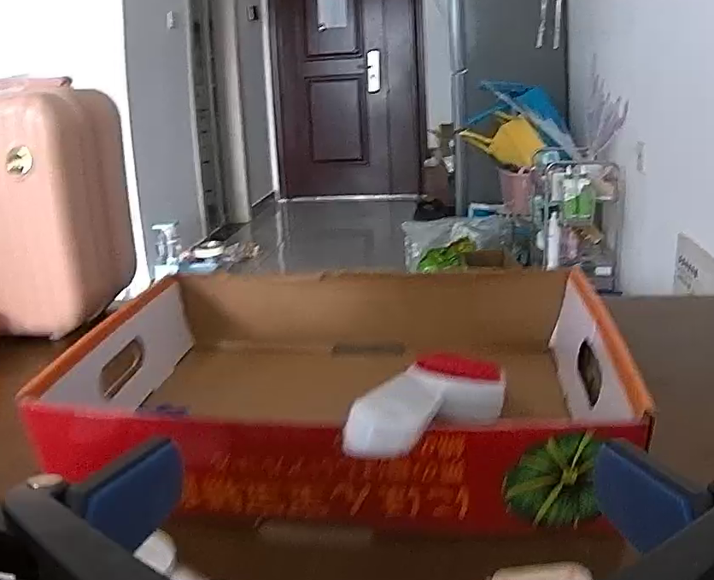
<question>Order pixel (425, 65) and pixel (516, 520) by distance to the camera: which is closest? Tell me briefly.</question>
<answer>Checking pixel (425, 65) against pixel (516, 520), the one with less depth is pixel (516, 520).</answer>
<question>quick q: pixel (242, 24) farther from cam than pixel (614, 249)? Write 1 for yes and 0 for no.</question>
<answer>1</answer>
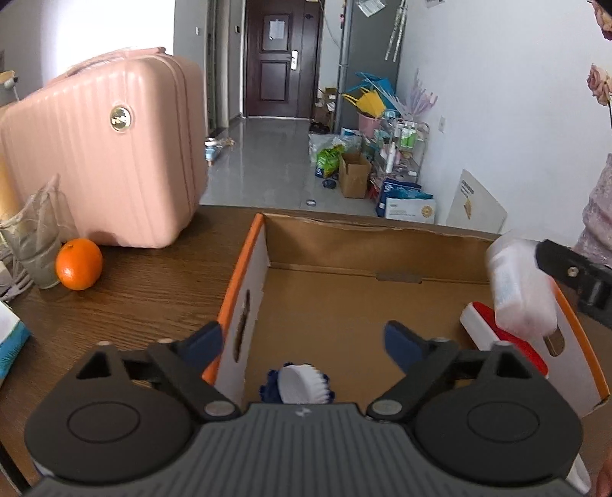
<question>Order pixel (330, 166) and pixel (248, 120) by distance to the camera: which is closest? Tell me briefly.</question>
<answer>Checking pixel (330, 166) against pixel (248, 120), the one with less depth is pixel (330, 166).</answer>
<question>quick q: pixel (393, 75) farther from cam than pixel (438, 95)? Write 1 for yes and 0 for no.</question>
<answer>1</answer>
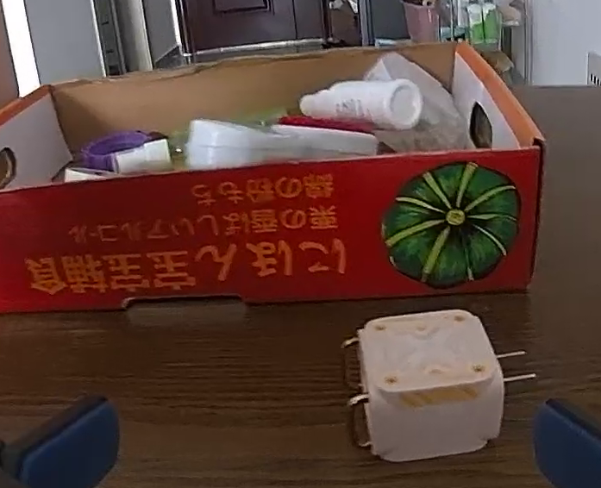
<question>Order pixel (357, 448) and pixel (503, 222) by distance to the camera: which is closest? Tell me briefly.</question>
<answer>Checking pixel (357, 448) against pixel (503, 222), the one with less depth is pixel (357, 448).</answer>
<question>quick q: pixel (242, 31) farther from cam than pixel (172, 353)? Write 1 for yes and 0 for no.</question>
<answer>1</answer>
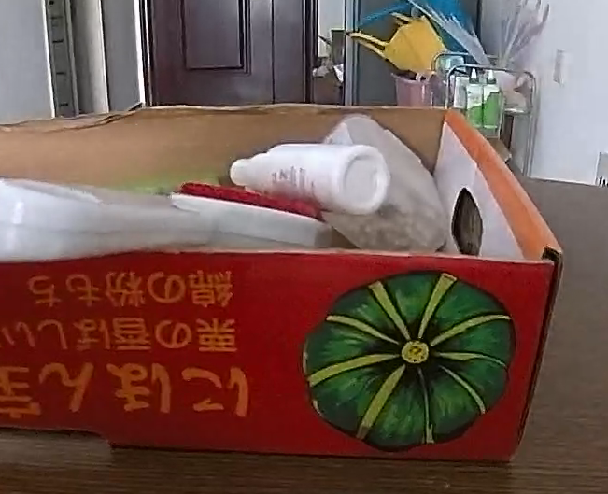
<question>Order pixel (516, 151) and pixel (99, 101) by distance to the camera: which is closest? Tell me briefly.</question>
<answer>Checking pixel (516, 151) against pixel (99, 101), the one with less depth is pixel (516, 151).</answer>
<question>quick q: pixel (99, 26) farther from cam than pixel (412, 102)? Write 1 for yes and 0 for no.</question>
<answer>1</answer>
